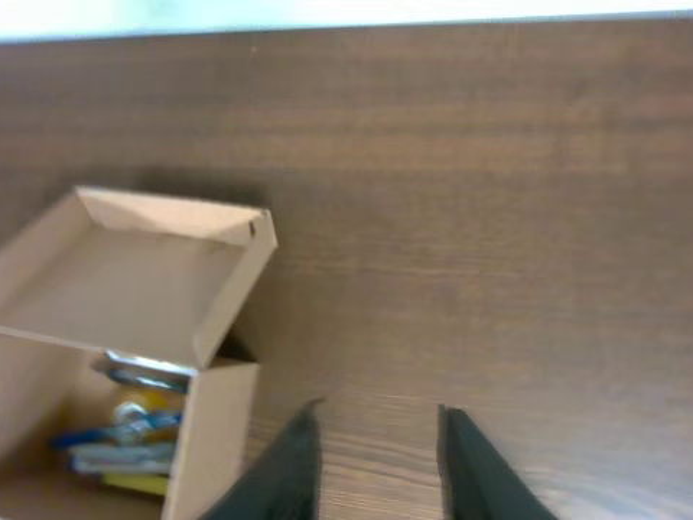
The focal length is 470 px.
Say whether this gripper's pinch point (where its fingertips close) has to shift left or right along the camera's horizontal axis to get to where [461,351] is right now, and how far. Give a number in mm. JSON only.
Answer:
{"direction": "right", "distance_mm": 91}

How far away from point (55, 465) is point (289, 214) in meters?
0.323

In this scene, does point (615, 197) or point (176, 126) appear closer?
point (615, 197)

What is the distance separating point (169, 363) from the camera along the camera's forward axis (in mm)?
342

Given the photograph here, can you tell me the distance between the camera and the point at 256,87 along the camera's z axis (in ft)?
1.582

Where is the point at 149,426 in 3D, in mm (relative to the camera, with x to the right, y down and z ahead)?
(-172, 147, 426)

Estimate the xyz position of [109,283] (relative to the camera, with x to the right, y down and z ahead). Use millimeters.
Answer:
(-198, 20, 409)

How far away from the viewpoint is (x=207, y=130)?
0.488 m

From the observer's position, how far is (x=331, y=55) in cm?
46.7

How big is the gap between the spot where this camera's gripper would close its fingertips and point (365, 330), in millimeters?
323

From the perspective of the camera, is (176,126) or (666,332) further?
(176,126)

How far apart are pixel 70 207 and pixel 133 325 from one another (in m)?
0.158

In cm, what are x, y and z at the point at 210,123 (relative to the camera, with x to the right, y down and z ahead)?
(-13.8, -13.9, 48.8)

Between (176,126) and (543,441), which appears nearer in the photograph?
(543,441)

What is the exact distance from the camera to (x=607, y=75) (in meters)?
0.399

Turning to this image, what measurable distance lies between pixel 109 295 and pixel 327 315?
0.180 meters

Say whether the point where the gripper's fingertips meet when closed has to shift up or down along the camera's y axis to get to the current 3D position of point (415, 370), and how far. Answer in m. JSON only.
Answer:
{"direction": "down", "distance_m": 0.060}

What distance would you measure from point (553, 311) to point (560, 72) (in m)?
0.216

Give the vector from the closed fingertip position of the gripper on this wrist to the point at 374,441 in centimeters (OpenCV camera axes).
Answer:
(1.7, 12.0, 30.4)

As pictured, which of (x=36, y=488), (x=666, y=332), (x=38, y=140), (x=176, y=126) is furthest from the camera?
(x=38, y=140)

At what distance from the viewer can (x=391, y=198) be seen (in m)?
0.429

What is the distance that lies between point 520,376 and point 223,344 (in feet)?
0.879

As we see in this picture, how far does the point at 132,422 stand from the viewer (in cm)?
43.6

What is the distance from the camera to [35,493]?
40.6 cm

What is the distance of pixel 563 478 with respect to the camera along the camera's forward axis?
358 mm

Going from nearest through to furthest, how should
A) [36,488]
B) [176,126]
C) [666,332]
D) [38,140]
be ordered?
[666,332], [36,488], [176,126], [38,140]

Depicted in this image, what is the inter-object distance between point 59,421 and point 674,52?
2.166 ft
